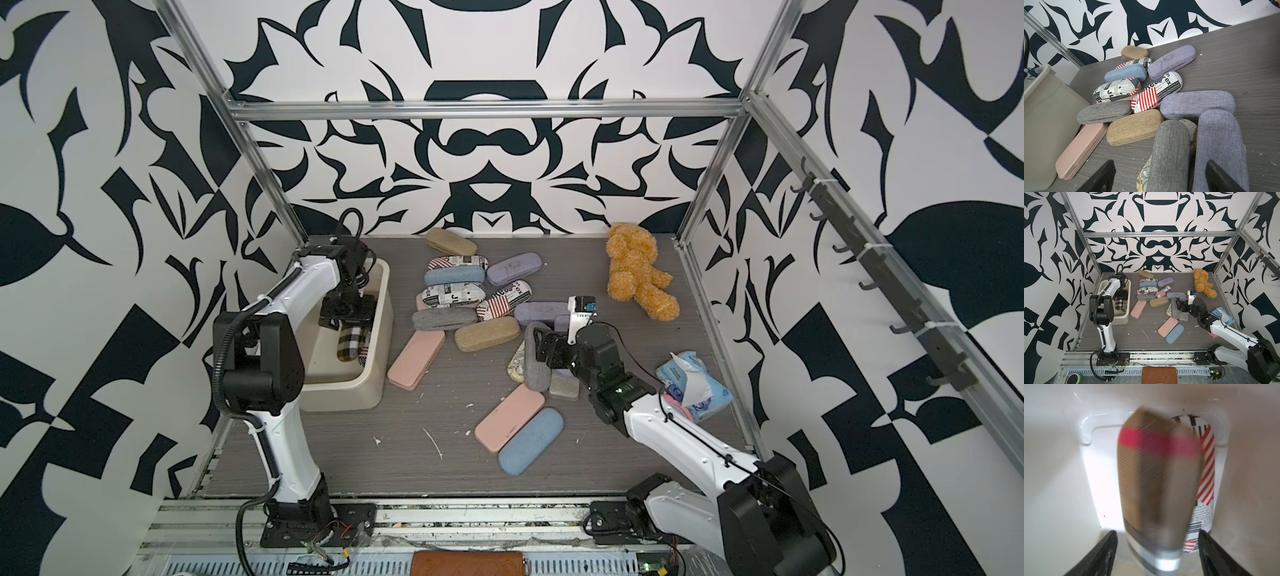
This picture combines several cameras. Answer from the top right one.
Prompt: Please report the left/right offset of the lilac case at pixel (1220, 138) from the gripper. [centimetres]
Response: 8.3 cm right.

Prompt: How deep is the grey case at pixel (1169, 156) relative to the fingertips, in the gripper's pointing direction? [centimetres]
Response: 5.3 cm.

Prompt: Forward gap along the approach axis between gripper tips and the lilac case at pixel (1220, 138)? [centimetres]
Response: 5.8 cm.

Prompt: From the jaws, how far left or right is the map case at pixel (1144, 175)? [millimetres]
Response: 32 mm left.

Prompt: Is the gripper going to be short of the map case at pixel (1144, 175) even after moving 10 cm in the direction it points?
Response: No.

